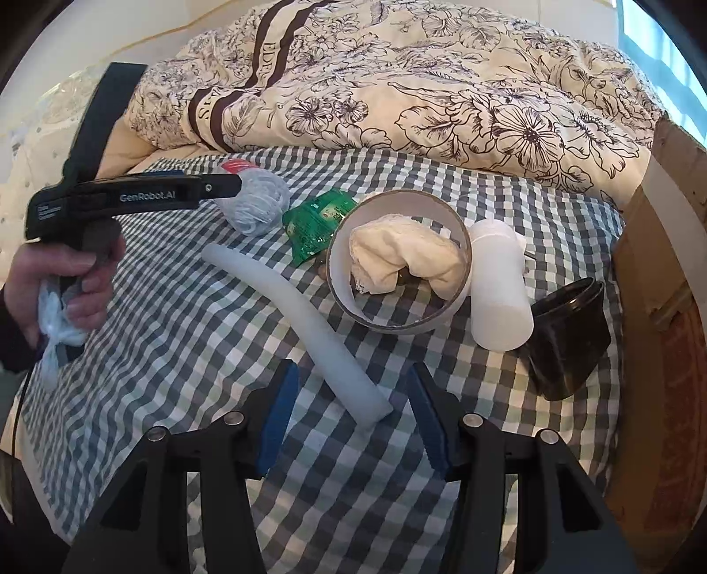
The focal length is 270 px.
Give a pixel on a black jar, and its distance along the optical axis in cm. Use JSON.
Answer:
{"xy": [569, 336], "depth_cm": 10.8}

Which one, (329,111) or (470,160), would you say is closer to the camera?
(470,160)

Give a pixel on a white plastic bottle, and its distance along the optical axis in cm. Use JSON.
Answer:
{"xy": [497, 288], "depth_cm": 12.3}

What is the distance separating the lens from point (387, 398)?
142 millimetres

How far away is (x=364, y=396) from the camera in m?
0.141

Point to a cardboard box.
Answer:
(662, 247)

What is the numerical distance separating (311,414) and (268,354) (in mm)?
49

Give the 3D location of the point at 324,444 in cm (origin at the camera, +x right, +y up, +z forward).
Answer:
(-1.5, -7.6, 12.6)

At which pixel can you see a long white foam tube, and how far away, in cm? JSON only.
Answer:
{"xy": [287, 305], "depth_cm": 18.5}

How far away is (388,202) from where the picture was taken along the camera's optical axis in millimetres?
155

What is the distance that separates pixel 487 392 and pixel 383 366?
63 millimetres

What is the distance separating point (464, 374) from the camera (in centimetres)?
14.3

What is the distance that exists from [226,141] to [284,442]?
46.0 centimetres

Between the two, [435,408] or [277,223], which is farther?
[277,223]

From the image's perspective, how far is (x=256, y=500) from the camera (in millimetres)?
108

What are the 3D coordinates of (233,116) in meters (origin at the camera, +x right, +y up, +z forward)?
(-0.196, 0.295, 0.342)

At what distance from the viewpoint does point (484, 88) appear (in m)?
0.237

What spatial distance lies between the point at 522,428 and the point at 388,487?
78 mm

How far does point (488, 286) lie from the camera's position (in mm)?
126

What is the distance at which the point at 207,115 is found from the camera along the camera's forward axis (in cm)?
36.4

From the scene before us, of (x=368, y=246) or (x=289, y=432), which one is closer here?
(x=289, y=432)
